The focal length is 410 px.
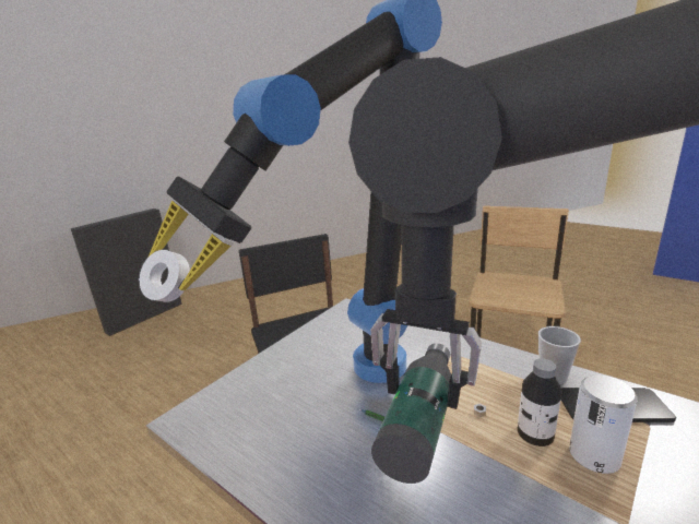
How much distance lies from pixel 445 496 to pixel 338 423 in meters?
0.208

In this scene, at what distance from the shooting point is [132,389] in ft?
7.575

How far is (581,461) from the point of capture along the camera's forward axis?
57.9cm

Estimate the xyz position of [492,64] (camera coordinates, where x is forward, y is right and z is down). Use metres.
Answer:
(0.299, 0.104, -0.144)

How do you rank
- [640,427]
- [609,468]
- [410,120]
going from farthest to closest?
[640,427]
[609,468]
[410,120]

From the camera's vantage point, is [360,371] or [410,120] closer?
[410,120]

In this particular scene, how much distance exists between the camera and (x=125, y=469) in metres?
1.787

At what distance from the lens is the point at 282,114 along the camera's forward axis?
0.487 metres

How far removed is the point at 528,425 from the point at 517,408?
80 millimetres

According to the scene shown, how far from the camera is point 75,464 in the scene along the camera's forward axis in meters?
1.833

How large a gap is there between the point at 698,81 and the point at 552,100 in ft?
0.269

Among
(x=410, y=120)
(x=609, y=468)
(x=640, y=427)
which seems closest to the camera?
(x=410, y=120)

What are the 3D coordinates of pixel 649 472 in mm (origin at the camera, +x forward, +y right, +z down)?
(569, 417, 292)

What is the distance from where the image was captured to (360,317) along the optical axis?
2.498 feet

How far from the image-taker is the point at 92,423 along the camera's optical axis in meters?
2.074

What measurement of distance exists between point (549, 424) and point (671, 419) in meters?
0.214

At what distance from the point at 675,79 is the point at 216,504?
1.862 meters

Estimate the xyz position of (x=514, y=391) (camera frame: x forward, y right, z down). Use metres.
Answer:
(0.737, 0.298, 0.233)

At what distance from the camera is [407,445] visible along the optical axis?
1.197ft

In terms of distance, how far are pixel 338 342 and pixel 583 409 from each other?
1.653 feet

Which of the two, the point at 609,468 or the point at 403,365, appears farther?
the point at 403,365

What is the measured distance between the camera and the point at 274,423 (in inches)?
27.65
